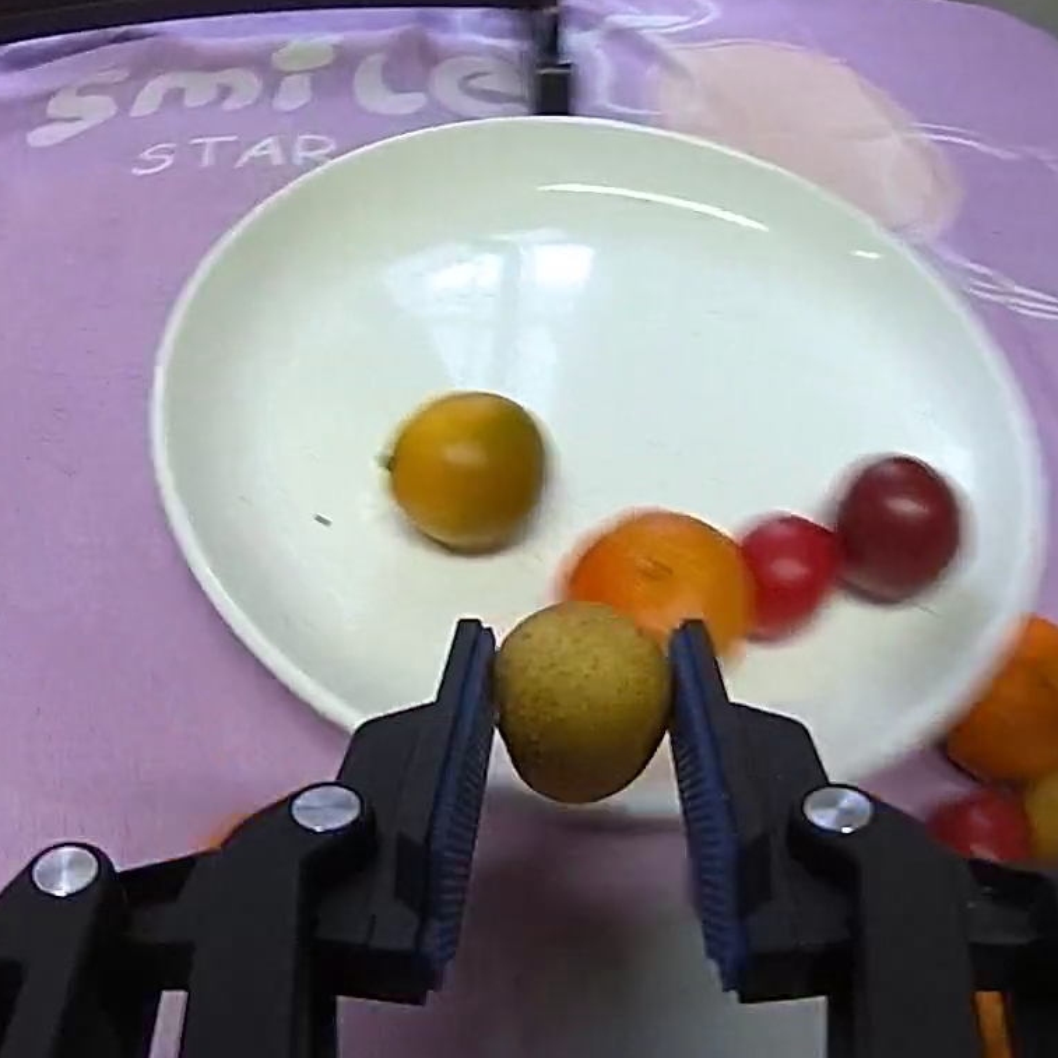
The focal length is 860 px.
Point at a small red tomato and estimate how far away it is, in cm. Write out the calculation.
Location: (790, 570)
Endpoints: (785, 515), (798, 630)
Size in pixels = sqrt((798 - 785)**2 + (630 - 515)**2) = 116 px
Physical size ~ 2.9 cm
Depth = focal length * physical size / size in pixels = 860 * 2.9 / 116 = 21.5 cm
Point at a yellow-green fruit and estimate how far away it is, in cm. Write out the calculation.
Location: (468, 471)
Endpoints: (429, 541), (506, 397)
Size in pixels = sqrt((506 - 429)**2 + (541 - 397)**2) = 163 px
Physical size ~ 4.0 cm
Depth = focal length * physical size / size in pixels = 860 * 4.0 / 163 = 21.1 cm
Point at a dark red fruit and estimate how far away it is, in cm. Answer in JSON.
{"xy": [896, 524], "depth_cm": 20.5}
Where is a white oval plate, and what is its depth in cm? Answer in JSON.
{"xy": [590, 271], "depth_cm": 29.8}
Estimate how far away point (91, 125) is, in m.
0.327
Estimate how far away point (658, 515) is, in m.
0.194
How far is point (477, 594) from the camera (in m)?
0.214
